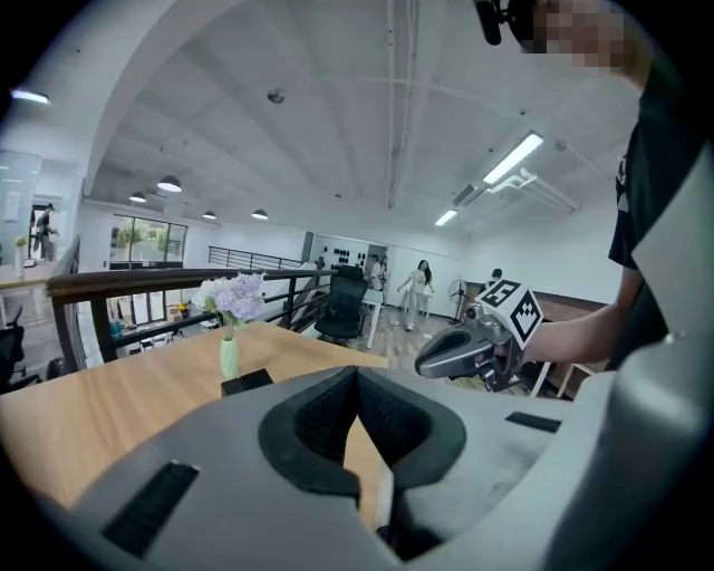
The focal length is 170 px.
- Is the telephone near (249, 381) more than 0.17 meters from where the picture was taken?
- Yes.
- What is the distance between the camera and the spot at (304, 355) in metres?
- 0.66 meters.
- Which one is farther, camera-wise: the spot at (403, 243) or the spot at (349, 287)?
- The spot at (403, 243).
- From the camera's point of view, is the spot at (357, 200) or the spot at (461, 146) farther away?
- The spot at (357, 200).
